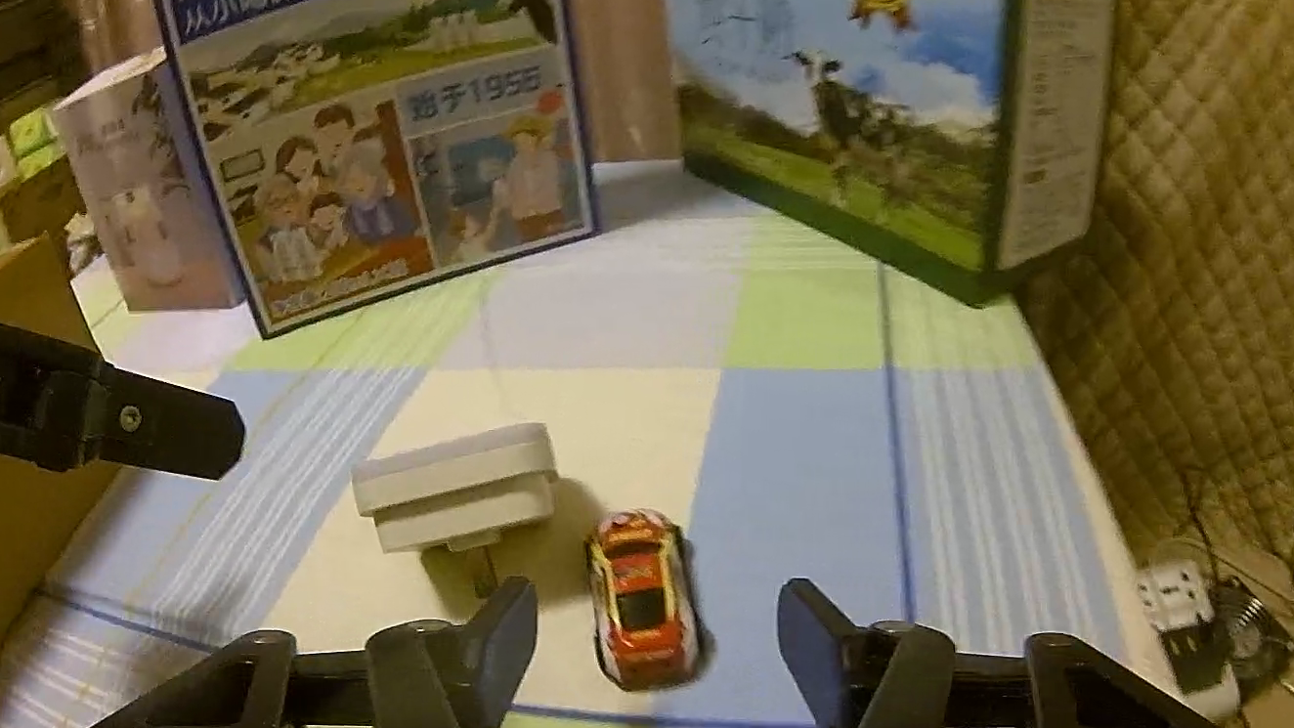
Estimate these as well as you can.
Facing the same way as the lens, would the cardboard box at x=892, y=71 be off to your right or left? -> right
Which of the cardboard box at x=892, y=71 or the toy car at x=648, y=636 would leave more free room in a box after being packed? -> the toy car
